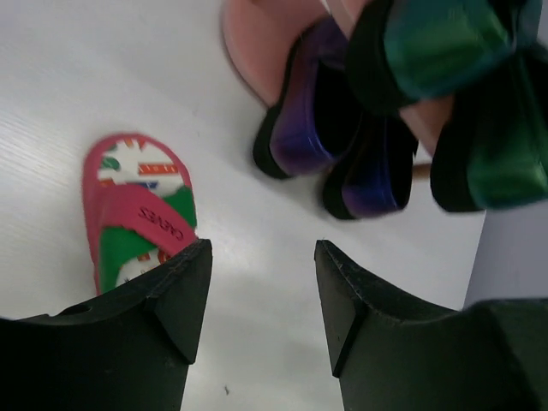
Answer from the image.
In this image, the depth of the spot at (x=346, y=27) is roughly 0.283 m.
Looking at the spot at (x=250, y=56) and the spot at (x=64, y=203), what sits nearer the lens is the spot at (x=64, y=203).
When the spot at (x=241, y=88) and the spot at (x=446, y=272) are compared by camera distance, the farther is the spot at (x=446, y=272).
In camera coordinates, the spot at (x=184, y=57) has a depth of 0.392 m.
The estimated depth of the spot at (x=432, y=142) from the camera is 0.349 m.
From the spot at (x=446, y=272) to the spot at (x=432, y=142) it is 0.478 m.
